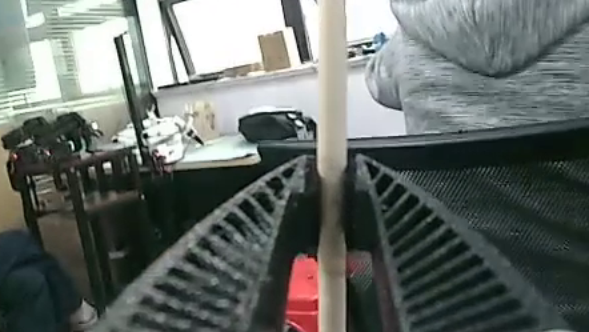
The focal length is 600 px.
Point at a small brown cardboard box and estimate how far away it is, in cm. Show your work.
Position in the image: (280, 54)
Opposite edges: (274, 32), (282, 68)
Span in the image = √((282 − 274)² + (68 − 32)²) = 37 px
Physical span ≈ 16.5 cm
Depth = focal length × physical span / span in the image = 600 × 16.5 / 37 = 267.6 cm
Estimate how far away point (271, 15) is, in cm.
272.9
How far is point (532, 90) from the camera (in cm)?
75.7
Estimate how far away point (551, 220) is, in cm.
64.6
